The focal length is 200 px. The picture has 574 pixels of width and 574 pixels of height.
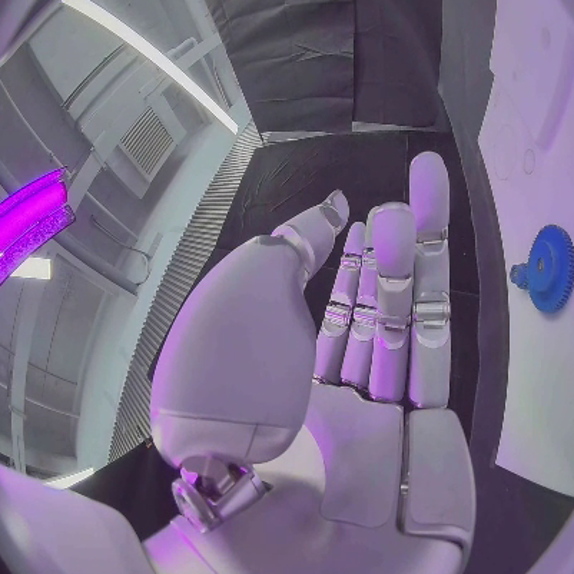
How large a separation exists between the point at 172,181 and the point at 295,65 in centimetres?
151.7

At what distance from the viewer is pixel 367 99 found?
0.757 metres

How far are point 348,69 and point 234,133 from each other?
1424mm

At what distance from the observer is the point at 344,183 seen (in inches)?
35.25

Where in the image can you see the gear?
[548, 268]

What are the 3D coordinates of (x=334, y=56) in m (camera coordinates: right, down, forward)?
(0.197, -0.824, 0.606)

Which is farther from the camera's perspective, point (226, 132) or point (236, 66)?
point (226, 132)

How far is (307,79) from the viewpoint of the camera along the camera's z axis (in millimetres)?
756

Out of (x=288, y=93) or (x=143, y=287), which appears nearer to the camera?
(x=288, y=93)

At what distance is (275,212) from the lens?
1052mm

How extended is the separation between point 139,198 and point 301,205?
5.314 feet

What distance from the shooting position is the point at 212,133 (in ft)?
5.828

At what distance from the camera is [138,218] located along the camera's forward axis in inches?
60.59

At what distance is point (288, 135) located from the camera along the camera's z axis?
1227 millimetres

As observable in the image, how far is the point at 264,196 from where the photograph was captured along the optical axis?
3.733 feet

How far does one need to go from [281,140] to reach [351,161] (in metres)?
0.601

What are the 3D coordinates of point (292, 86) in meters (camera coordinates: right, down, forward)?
(0.016, -0.856, 0.819)

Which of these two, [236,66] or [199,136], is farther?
[199,136]
